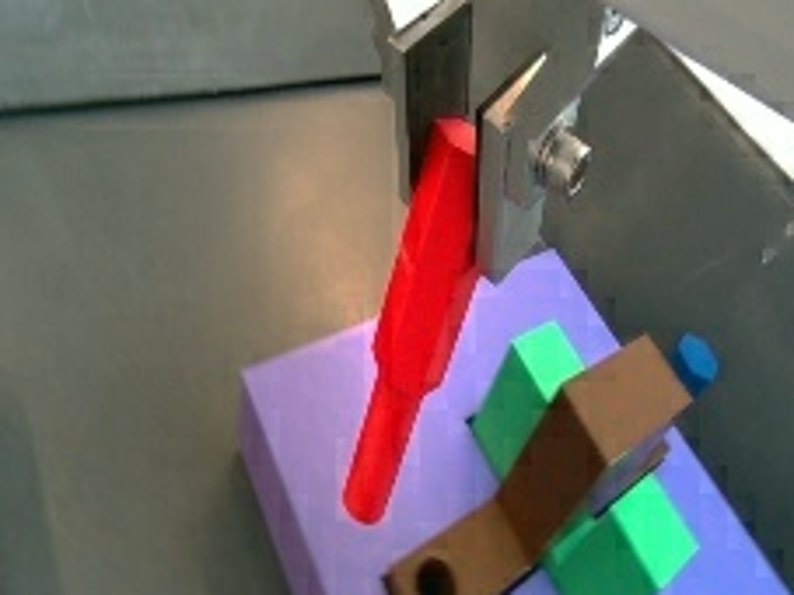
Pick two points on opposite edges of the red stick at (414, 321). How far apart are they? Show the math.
True span ≈ 2.1 cm
Edge pixels: (384, 313), (455, 333)
Span in the image = √((455 − 384)² + (333 − 313)²) = 74 px
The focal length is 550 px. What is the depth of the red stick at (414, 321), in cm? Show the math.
Depth = focal length × true span / span in the image = 550 × 2.1 / 74 = 15.6 cm
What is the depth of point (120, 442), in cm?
28.4
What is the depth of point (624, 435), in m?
0.21
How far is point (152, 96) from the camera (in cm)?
40.9
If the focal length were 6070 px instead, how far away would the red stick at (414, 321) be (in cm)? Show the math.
Depth = focal length × true span / span in the image = 6070 × 2.1 / 74 = 172.3 cm
